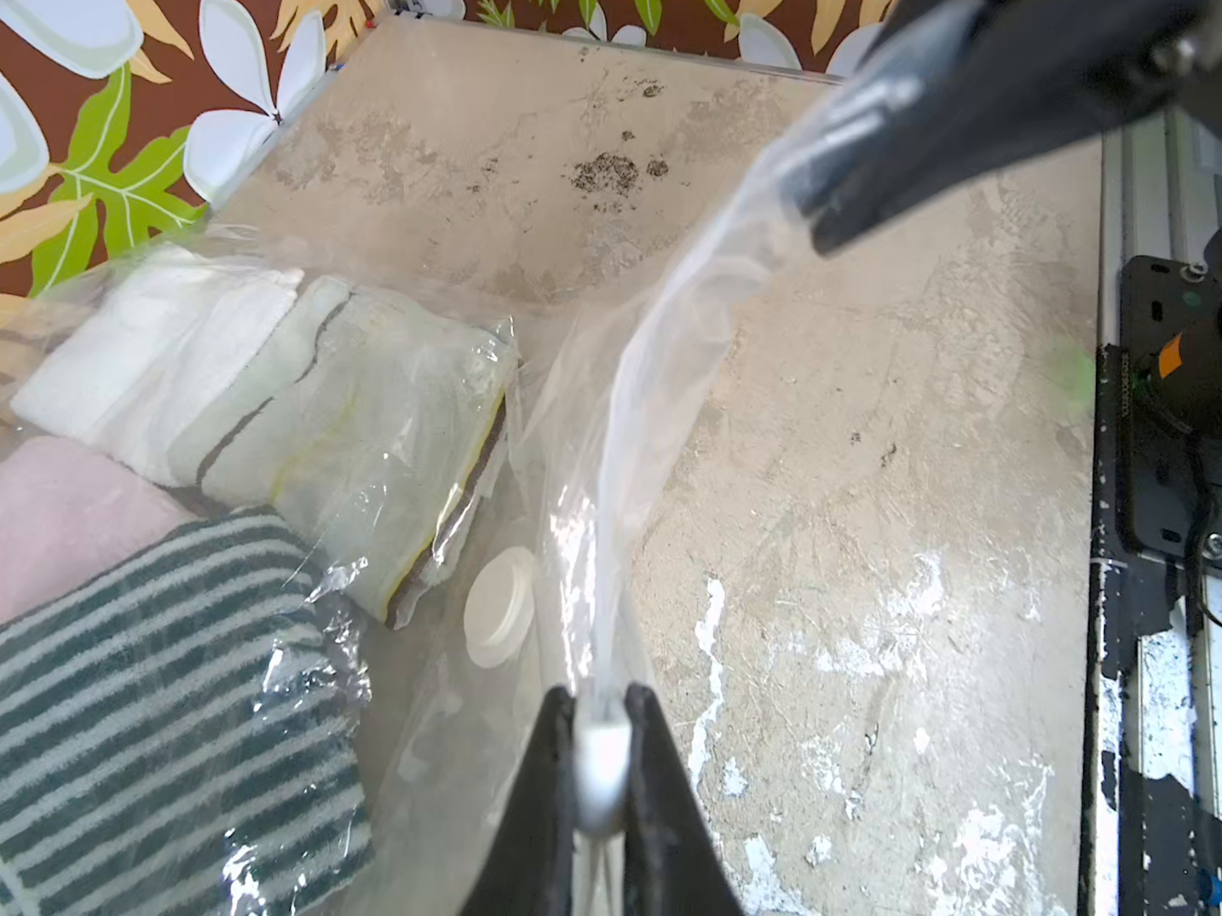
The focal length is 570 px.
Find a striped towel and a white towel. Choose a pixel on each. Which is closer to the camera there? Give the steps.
Striped towel: at (146, 779), depth ≈ 27.4 cm
White towel: at (124, 385), depth ≈ 38.9 cm
Depths: 27.4 < 38.9
Closer: striped towel
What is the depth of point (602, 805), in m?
0.074
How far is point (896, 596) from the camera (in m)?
0.321
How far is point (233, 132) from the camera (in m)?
0.567
